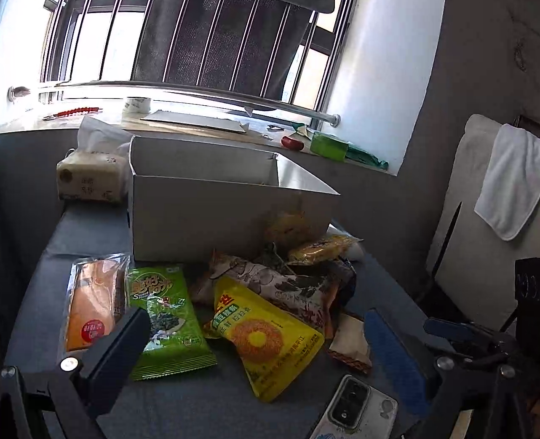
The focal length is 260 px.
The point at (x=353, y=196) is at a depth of 0.751 meters.
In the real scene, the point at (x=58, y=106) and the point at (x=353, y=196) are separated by 1.064 meters, point to point.
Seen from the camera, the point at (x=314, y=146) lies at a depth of 0.662 meters.
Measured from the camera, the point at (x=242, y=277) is 0.273 meters away.
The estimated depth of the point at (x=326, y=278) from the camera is 0.300 meters.
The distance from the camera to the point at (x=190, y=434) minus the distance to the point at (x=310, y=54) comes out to -0.826 meters.
